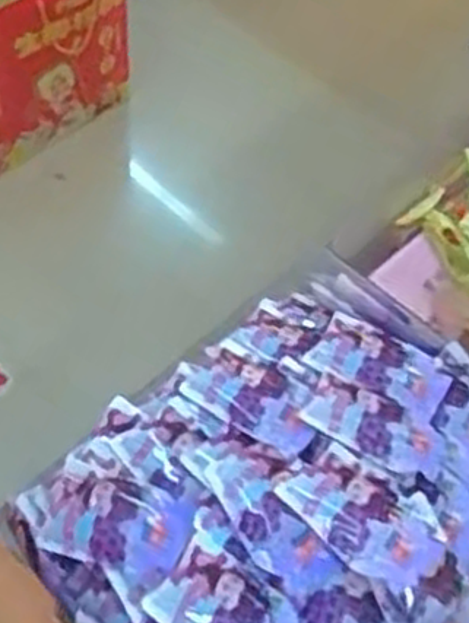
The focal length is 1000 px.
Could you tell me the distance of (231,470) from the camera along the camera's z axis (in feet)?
1.93

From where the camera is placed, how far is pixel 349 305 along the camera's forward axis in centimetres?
68.8

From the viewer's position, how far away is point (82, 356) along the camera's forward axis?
179.8 cm

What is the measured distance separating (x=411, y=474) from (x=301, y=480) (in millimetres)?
67

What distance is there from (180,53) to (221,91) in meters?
0.14

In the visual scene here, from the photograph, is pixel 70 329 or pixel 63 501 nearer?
pixel 63 501

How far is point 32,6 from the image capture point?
157.5cm

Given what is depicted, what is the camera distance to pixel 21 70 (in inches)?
65.71

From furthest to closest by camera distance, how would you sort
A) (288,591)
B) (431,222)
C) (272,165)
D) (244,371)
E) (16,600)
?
(272,165) → (431,222) → (244,371) → (288,591) → (16,600)

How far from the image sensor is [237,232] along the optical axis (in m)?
1.98

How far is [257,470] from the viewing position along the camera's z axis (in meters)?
0.58

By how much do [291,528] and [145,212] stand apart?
1.42 meters

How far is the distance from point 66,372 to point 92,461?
3.924 ft

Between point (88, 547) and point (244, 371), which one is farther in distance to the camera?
point (244, 371)

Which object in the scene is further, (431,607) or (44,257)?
(44,257)

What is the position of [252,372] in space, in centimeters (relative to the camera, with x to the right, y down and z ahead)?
(1.1, 3.7, 63.5)

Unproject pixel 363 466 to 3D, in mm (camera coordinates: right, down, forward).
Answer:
(72, 86, 586)

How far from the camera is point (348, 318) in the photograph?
2.204 feet

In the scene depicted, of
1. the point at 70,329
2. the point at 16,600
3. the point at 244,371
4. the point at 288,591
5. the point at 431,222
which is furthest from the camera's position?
the point at 70,329

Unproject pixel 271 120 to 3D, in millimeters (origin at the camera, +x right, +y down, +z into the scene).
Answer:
(78, -404, 2077)

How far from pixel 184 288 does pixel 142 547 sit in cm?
134.8

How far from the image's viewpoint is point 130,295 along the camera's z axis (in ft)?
6.13

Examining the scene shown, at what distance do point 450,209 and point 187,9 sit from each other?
1.52 metres
